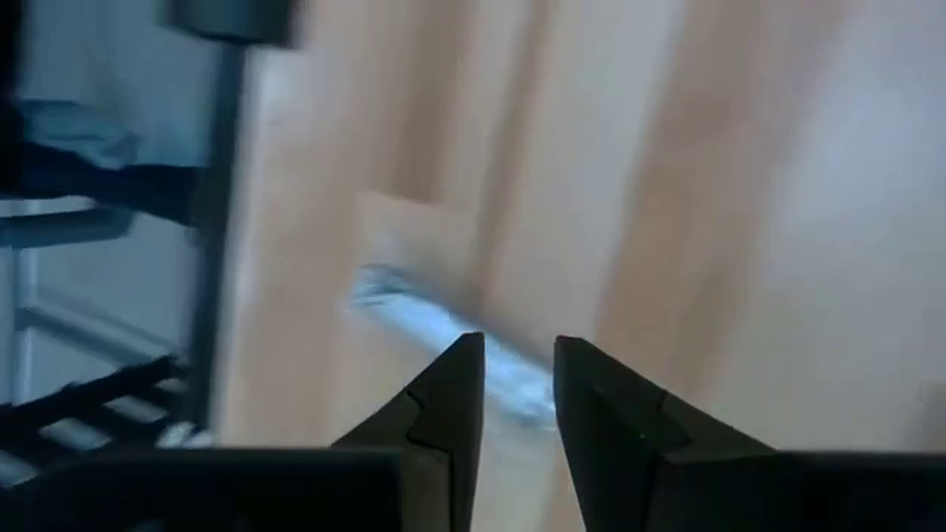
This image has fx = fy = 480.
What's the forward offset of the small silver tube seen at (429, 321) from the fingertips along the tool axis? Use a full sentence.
For the fingertips to be even with the small silver tube seen at (429, 321), the arm must advance 5.4 cm.

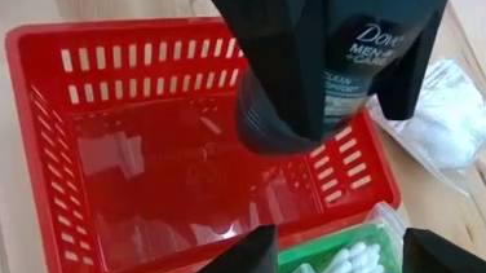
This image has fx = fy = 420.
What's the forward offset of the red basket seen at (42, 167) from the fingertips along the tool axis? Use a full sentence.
For the fingertips to be even with the red basket seen at (42, 167), the arm must advance 4.7 cm.

